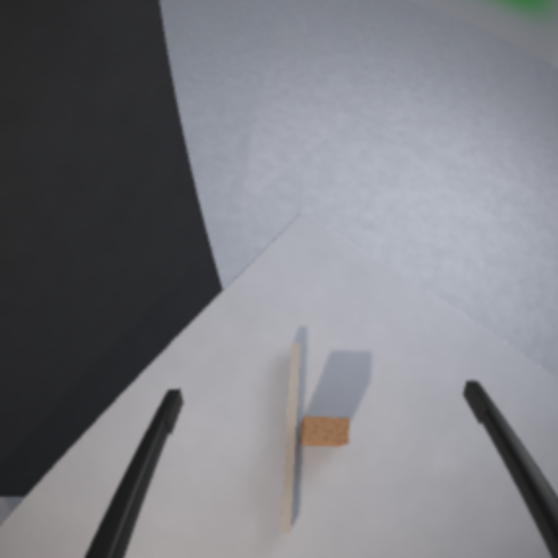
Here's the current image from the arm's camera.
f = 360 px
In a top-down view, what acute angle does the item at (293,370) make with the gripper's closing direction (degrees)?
87 degrees
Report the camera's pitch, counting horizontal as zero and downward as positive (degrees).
61 degrees
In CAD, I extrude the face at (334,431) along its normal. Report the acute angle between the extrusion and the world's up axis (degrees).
0 degrees
